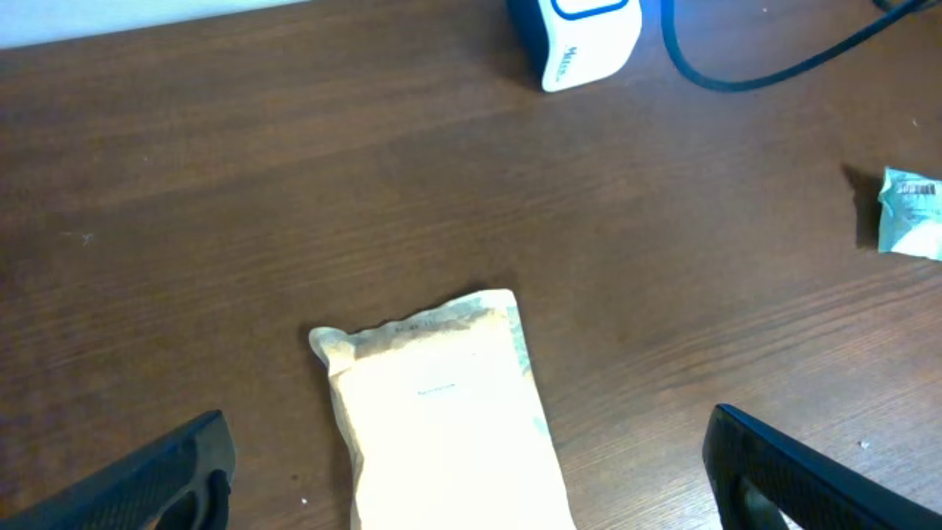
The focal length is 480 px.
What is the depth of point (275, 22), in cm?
40.8
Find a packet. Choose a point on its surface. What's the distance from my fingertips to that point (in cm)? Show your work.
Where the fingertips would meet: at (467, 434), depth ≈ 9.5 cm
Packet: at (433, 387), depth ≈ 32.7 cm
Forward = object depth - fingertip depth = 32.7 - 9.5 = 23.2 cm
Right of the fingertips ≈ -2.6 cm
Down from the fingertips ≈ 5.0 cm
Total distance = sqrt(forward^2 + right^2 + down^2) = sqrt(23.2^2 + (-2.6)^2 + 5.0^2) = 23.9 cm
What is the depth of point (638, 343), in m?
0.38
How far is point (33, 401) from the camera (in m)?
0.31
